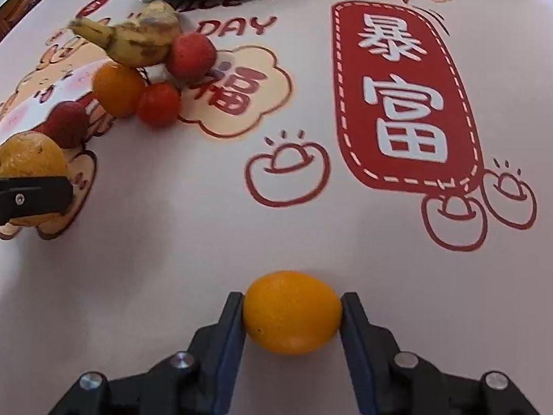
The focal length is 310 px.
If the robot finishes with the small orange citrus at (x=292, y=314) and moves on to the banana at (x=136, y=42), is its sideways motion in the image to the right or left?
left
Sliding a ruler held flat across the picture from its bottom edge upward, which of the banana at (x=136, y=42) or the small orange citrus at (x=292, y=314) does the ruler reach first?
the small orange citrus
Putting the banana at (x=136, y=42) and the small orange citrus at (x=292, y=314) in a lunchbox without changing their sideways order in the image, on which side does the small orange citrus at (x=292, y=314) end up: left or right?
right
